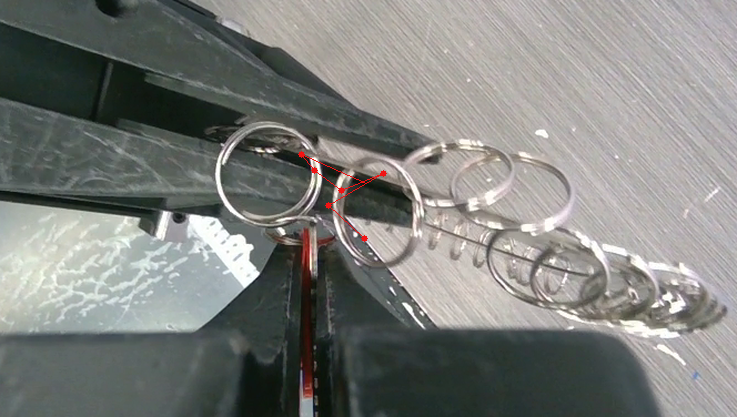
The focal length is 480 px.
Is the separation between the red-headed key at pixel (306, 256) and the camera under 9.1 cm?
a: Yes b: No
b: No

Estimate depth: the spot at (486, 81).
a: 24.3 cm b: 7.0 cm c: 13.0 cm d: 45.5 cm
d: 45.5 cm

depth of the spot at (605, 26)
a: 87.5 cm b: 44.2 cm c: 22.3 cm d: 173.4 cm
b: 44.2 cm

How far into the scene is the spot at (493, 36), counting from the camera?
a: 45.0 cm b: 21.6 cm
a: 45.0 cm

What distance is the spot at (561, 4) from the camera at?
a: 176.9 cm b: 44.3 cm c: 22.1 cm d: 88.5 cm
b: 44.3 cm

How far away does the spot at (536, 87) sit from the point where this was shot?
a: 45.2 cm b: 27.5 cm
a: 45.2 cm

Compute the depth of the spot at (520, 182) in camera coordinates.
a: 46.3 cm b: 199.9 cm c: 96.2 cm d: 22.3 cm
a: 46.3 cm

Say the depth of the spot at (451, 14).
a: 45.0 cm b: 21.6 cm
a: 45.0 cm

